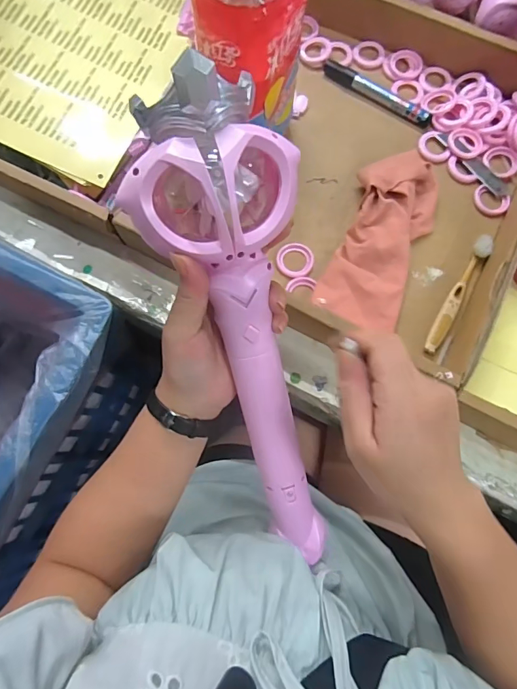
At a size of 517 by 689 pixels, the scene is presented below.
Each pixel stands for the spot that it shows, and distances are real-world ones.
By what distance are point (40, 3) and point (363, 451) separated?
0.54 meters

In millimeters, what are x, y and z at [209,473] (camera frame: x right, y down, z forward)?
(-55, 144, 478)

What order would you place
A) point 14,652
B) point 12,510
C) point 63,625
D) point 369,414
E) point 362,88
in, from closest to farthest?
point 14,652, point 63,625, point 369,414, point 12,510, point 362,88

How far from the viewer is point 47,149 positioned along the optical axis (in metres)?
0.42

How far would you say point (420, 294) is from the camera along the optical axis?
1.423 feet

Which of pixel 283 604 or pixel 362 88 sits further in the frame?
pixel 362 88

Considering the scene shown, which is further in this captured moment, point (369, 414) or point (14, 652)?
point (369, 414)

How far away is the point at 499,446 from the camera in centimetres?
40.6

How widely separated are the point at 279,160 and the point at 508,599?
30.7 cm

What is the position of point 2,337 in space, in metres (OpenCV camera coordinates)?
(-0.485, -0.013, 0.809)

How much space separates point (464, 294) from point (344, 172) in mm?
181

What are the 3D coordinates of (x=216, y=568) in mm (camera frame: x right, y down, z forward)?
(-26, 142, 270)

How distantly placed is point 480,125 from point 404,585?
483 millimetres

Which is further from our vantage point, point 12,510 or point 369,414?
point 12,510

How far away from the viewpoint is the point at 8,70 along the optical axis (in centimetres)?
42.4

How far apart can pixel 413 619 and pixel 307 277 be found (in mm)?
330

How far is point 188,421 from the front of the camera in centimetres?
30.8

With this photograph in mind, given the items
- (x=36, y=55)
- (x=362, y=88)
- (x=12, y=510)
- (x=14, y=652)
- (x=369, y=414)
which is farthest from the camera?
(x=362, y=88)

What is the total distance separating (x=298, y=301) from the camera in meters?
0.42

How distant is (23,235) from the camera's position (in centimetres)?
45.2

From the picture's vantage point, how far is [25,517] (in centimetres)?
51.0

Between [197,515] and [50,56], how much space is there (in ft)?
1.61

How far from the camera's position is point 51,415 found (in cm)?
38.7
